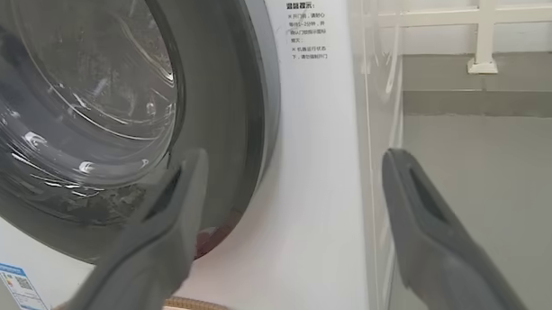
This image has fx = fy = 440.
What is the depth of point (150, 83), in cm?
42.7
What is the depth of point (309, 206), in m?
0.393
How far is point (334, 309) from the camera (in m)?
0.435
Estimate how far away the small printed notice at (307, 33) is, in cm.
34.0
